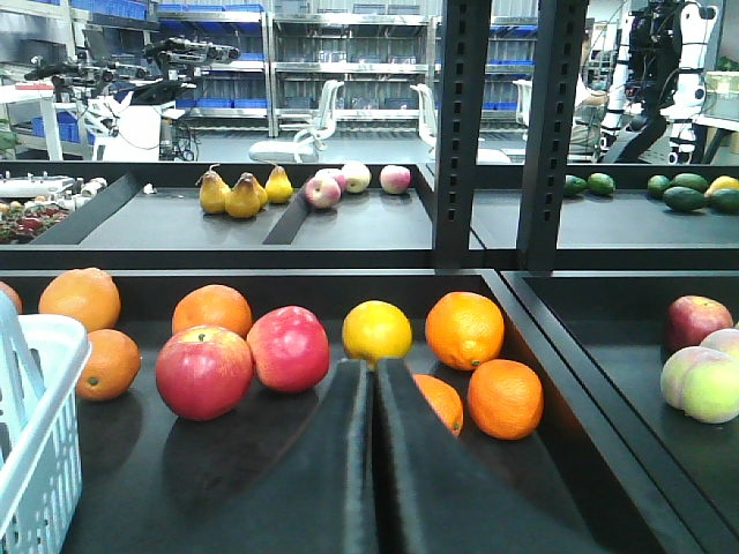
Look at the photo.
### camera to point (350, 537) longer than camera to point (454, 341)?
no

### how far away is point (248, 478) from the camera in this shot
523 millimetres

### Point (31, 222): less than 600 millimetres from camera?
no

### Estimate depth: point (267, 394).
643 millimetres

### Quick one: depth of point (322, 382)?
663 millimetres

### Range to point (631, 388)?
657 millimetres

### If I drew a straight line from point (350, 537) to point (631, 388), how long would it be?
672 millimetres

